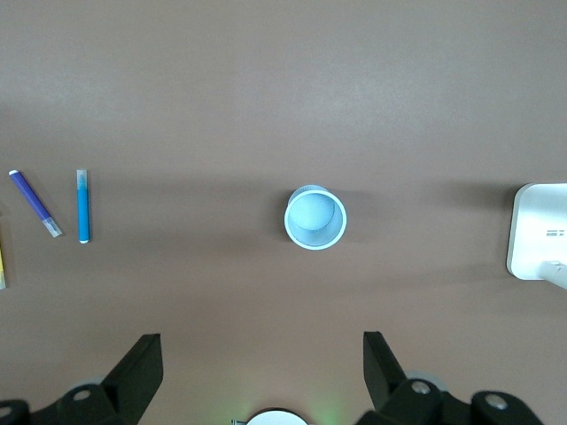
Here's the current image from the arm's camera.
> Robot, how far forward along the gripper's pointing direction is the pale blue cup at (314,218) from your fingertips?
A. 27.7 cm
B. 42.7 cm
B
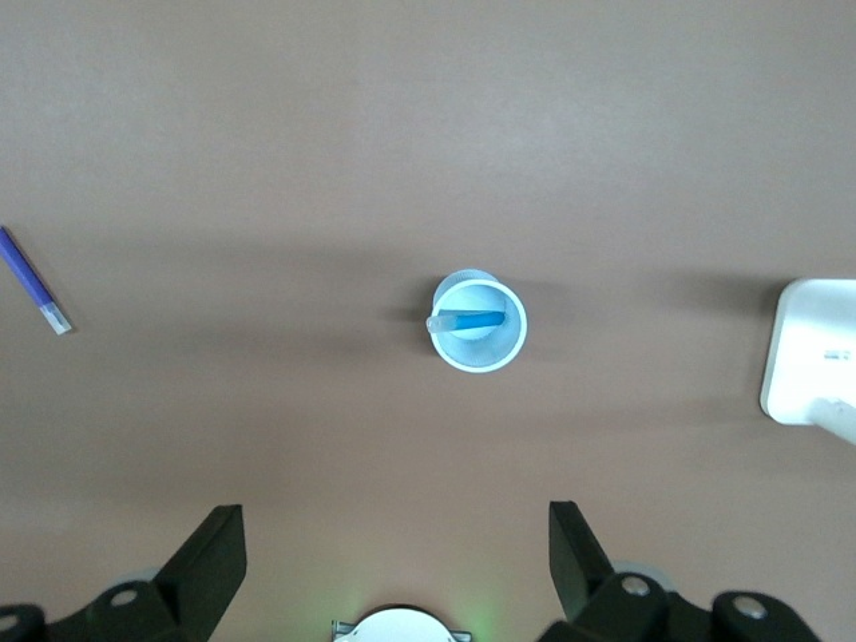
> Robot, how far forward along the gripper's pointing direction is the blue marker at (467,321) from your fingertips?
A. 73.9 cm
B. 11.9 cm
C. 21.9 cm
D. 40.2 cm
D
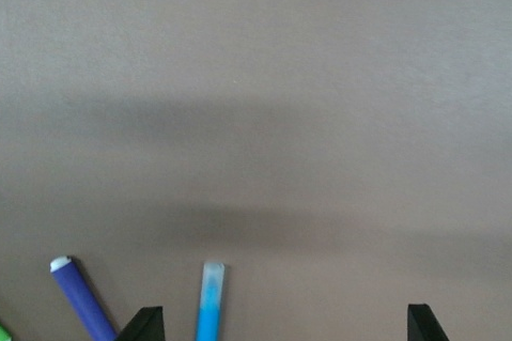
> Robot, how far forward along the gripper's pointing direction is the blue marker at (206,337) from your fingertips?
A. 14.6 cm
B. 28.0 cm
A
